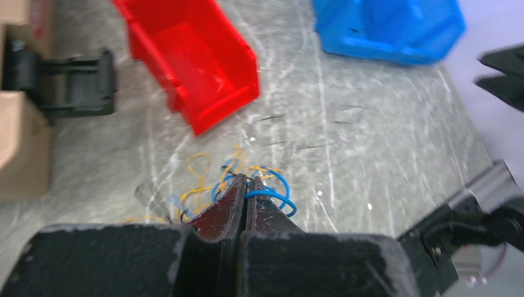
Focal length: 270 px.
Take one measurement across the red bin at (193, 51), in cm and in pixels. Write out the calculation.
True size ≈ 12.6 cm
Opposite edges: (151, 72), (227, 19)
Size in pixels = √((227 - 151)² + (72 - 19)²) = 93 px
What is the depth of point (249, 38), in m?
0.461
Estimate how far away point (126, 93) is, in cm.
35.9
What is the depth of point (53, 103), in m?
0.207
